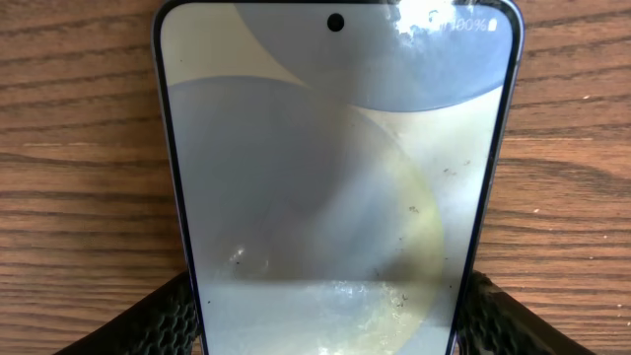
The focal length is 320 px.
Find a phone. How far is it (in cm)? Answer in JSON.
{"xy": [336, 100], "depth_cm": 6.6}
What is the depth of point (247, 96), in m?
0.067
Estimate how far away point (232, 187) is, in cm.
7.4
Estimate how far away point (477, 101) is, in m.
0.065
